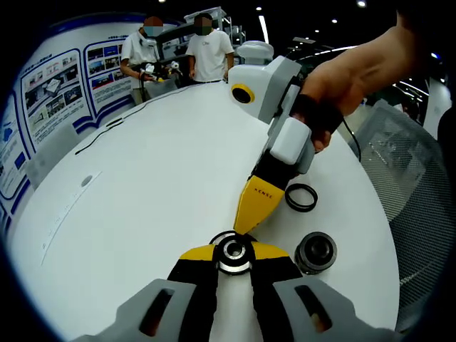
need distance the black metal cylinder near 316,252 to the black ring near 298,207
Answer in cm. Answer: 6.8 centimetres
